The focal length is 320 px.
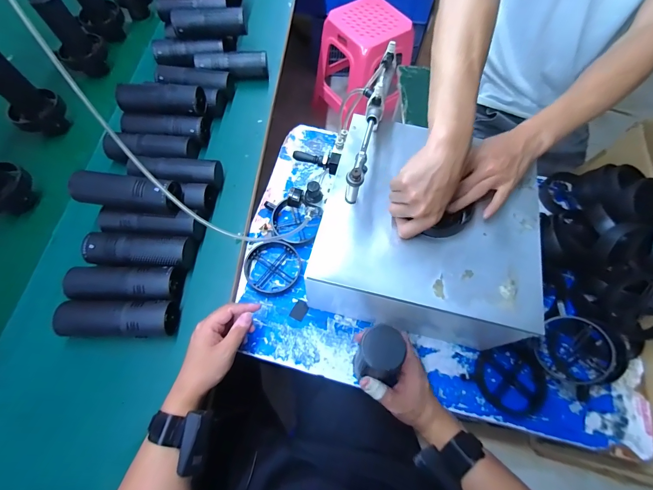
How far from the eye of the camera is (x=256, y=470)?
0.48 metres

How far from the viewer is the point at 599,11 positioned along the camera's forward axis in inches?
21.54

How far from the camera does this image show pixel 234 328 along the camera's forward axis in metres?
0.46

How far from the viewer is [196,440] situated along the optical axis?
386 millimetres

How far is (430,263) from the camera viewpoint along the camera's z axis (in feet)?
1.38

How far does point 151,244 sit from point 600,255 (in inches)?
28.45

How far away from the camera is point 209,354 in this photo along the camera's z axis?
435mm

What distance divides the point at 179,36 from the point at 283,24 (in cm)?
29.2

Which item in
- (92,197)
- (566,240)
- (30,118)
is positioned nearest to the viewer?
(92,197)

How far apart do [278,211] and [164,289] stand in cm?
24.4

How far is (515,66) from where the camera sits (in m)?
0.64

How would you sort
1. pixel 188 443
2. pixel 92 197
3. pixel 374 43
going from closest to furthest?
pixel 188 443, pixel 92 197, pixel 374 43

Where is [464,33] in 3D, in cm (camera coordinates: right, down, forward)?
(16.2, -24.8, 37.3)

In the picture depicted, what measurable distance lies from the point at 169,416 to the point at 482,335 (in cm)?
48.2

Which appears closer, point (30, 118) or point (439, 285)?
point (439, 285)

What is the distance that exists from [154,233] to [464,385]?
564mm

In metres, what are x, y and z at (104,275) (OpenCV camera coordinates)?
(-0.353, 0.049, 0.507)

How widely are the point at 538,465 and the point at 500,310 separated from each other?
113.8cm

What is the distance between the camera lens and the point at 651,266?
0.50m

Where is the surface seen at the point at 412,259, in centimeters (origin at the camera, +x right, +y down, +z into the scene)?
(11.5, 2.0, 42.9)

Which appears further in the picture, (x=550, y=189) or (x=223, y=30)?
(x=223, y=30)

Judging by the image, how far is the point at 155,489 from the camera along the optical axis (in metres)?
0.38

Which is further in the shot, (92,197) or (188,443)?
(92,197)
